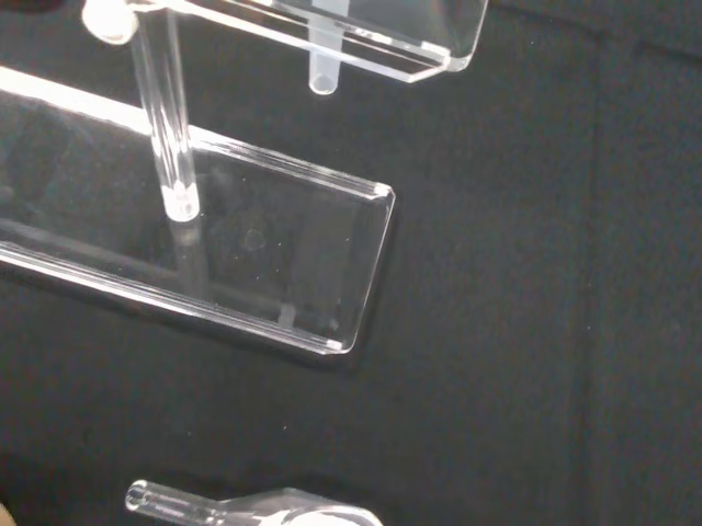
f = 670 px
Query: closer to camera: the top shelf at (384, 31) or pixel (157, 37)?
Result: The top shelf at (384, 31)
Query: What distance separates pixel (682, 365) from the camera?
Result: ~34.0cm
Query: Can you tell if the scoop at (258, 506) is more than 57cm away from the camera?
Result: No
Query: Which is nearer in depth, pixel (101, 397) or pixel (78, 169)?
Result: Pixel (101, 397)
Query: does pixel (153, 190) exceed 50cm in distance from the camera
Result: No
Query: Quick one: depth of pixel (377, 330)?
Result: ~32.2cm
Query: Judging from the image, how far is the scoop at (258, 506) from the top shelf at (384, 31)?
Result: ~19.2cm
